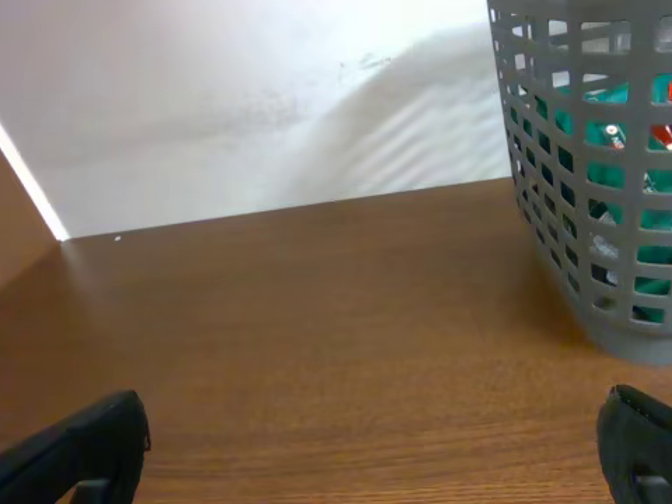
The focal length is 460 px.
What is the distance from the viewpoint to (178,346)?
1.410 feet

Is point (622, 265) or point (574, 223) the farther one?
point (574, 223)

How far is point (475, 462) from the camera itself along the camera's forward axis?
260mm

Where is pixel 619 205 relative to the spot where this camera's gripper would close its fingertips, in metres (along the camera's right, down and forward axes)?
(0.141, -0.059, 0.132)

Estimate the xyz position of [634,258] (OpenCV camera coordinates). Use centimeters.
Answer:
(16.6, 0.3, 23.7)

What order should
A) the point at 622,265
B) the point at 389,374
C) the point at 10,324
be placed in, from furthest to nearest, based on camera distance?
1. the point at 10,324
2. the point at 389,374
3. the point at 622,265

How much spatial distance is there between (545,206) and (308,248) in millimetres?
284

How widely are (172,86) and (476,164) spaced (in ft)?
1.318

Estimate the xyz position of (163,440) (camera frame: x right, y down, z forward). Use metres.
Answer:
(-0.122, 0.134, 0.334)

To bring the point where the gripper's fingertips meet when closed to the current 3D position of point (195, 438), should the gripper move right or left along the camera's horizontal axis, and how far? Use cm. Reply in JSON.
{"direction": "left", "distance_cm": 10.7}

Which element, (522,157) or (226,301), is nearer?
(522,157)

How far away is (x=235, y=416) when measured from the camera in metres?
0.337

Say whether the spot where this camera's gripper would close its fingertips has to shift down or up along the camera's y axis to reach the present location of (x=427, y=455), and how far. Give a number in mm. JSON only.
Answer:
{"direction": "down", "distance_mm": 90}

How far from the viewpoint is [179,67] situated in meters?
0.582

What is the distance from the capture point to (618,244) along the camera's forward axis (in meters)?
0.240

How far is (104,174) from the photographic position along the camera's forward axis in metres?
0.675

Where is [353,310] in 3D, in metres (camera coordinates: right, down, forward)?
(0.017, 0.053, 0.417)

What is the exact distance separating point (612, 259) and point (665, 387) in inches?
3.85

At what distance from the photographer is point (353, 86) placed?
0.559m

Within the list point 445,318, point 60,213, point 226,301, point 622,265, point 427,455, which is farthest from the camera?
point 60,213

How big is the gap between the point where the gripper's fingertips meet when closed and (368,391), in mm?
242

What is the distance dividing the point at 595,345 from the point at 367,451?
18.1 centimetres

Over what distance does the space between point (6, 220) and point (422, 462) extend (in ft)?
2.161

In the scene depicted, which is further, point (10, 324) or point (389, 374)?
point (10, 324)

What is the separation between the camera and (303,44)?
0.545 meters

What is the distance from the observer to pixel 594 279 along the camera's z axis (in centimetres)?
27.3

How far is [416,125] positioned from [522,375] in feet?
1.198
